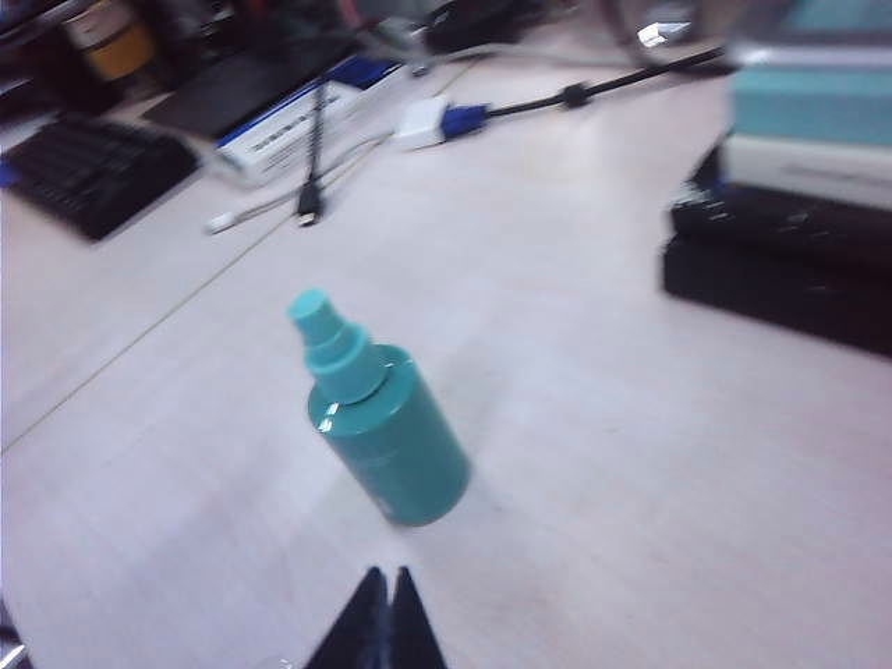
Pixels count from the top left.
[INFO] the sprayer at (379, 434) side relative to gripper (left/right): left
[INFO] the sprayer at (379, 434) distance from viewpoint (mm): 239
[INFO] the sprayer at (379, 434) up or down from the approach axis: down
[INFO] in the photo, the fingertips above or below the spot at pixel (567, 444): below
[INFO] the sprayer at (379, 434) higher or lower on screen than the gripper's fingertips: higher
